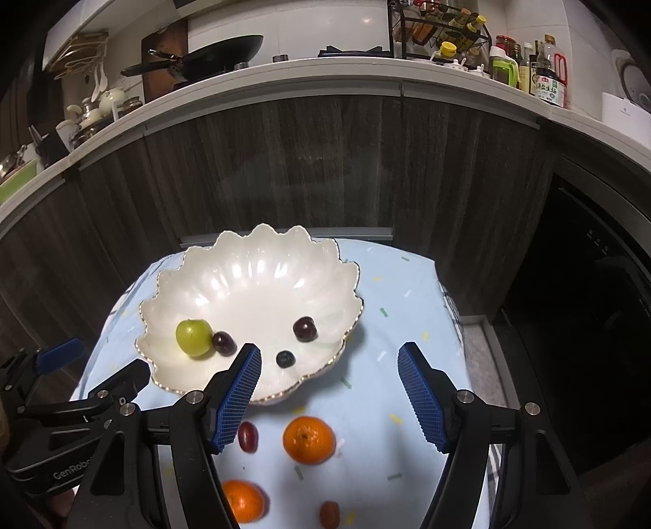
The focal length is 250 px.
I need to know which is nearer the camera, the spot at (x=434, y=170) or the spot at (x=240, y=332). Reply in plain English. the spot at (x=240, y=332)
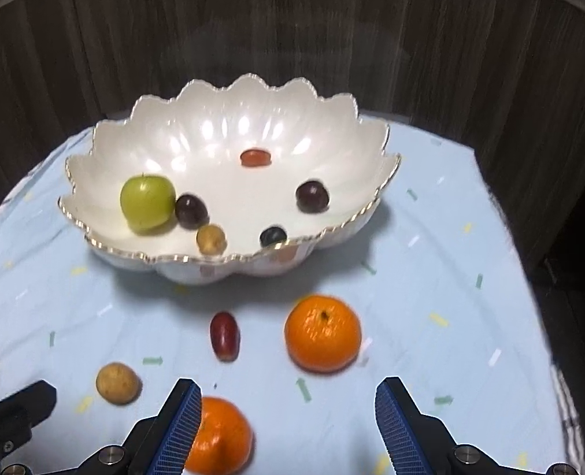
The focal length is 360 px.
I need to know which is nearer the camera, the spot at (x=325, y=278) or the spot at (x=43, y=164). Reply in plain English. the spot at (x=325, y=278)
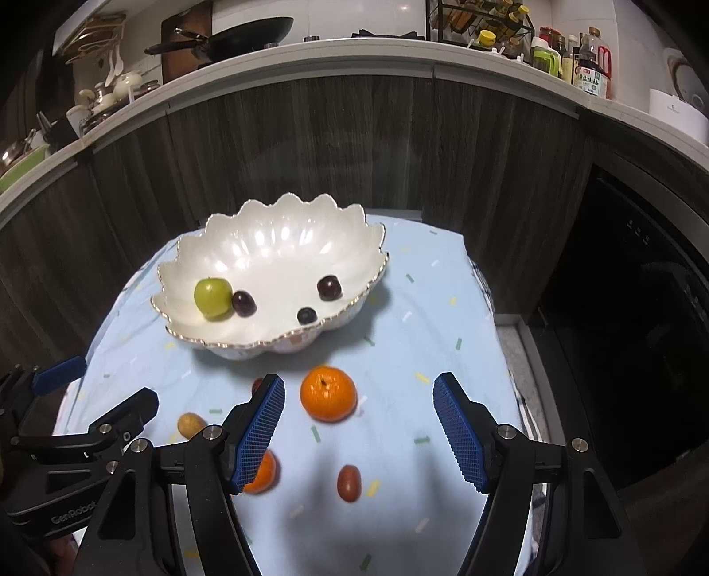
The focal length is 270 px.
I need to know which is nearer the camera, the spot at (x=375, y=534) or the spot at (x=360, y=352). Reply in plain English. the spot at (x=375, y=534)
